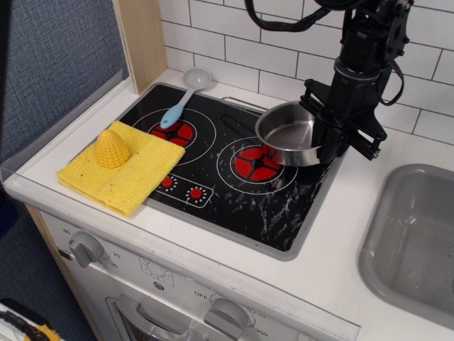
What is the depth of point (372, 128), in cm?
39.3
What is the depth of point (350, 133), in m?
0.413
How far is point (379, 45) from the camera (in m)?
0.350
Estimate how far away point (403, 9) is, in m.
0.322
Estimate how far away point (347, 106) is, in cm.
39.2
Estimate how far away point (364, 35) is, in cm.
35.0
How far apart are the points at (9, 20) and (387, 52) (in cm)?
30.3
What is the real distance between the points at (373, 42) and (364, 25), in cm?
2.3
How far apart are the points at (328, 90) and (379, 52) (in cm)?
7.7
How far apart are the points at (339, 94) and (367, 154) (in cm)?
6.2
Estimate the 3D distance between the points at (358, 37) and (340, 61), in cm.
2.9
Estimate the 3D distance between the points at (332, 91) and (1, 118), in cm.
32.1
